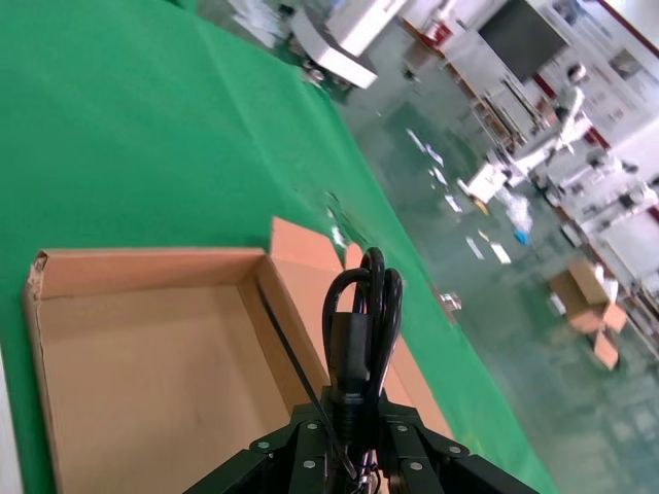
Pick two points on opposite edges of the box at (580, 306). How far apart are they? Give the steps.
True size ≈ 35.4 cm
Opposite edges: (567, 316), (604, 290)
Size in pixels = √((604 − 567)² + (316 − 290)²) = 45 px
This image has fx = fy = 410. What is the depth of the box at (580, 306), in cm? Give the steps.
Depth = focal length × true size ÷ size in pixels = 410 × 35.4 ÷ 45 = 322.5 cm
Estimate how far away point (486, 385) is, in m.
0.615
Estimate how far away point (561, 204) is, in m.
5.204
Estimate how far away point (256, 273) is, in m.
0.378
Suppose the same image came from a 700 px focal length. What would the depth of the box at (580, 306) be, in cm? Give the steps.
Depth = focal length × true size ÷ size in pixels = 700 × 35.4 ÷ 45 = 550.7 cm
